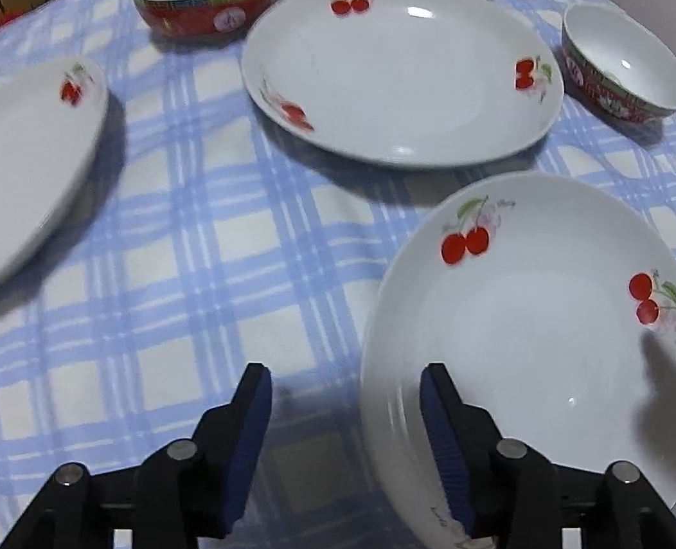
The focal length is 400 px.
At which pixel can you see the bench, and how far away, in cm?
[224, 252], 17.9 cm

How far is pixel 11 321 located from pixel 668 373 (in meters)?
0.351

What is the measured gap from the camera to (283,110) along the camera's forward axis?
0.631 ft

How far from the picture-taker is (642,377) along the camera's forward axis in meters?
0.153

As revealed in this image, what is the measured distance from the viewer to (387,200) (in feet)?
0.626

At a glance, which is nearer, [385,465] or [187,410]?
[385,465]

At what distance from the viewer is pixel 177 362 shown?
0.160 m

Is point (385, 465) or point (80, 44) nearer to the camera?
point (385, 465)

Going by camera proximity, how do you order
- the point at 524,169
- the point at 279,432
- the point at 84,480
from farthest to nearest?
1. the point at 524,169
2. the point at 279,432
3. the point at 84,480

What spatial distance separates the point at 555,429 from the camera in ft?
0.490

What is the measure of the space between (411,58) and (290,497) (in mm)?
251

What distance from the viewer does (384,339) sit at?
0.470 feet

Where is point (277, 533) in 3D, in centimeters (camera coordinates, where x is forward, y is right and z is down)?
(13.5, -2.5, 10.5)

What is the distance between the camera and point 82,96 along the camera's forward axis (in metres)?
0.205

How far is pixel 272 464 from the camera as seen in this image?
146 millimetres

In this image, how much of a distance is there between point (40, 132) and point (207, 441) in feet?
0.852

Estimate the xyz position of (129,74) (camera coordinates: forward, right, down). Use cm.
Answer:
(22.3, -14.6, -13.8)

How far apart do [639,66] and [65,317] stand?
43.3 cm
